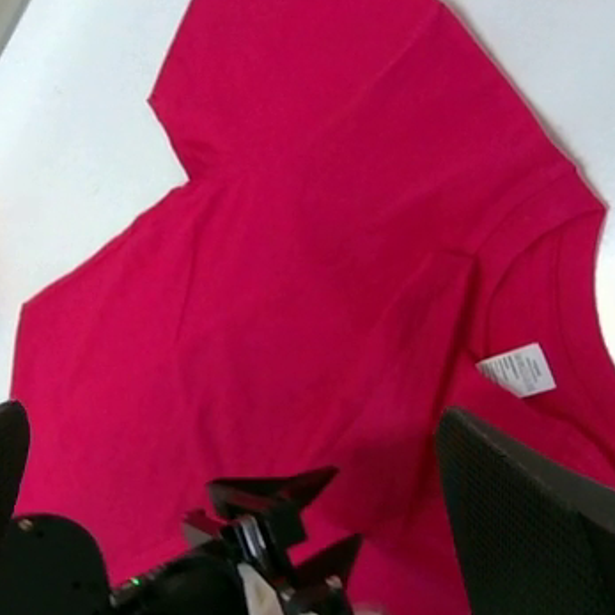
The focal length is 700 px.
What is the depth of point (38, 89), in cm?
66.9
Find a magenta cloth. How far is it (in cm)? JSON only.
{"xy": [380, 227], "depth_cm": 41.3}
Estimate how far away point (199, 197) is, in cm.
52.0
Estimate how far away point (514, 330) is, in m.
0.365
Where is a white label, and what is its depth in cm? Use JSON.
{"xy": [521, 371], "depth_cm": 36.2}
